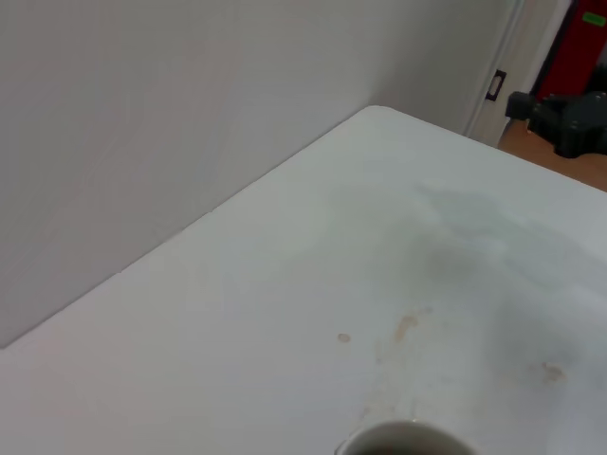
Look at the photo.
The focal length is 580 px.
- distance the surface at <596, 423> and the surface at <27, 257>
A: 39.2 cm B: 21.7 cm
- A: 39.2 cm
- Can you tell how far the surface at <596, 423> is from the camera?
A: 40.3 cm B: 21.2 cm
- A: 40.3 cm
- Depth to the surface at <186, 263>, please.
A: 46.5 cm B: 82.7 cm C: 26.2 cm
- A: 46.5 cm
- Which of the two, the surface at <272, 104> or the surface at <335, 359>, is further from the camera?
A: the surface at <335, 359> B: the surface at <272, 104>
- B: the surface at <272, 104>
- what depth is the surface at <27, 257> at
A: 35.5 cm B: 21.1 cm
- A: 35.5 cm
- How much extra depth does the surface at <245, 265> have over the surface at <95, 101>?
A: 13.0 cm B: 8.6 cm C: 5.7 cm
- A: 13.0 cm
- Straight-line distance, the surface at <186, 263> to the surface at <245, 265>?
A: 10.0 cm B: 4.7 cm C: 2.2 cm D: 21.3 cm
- B: 4.7 cm
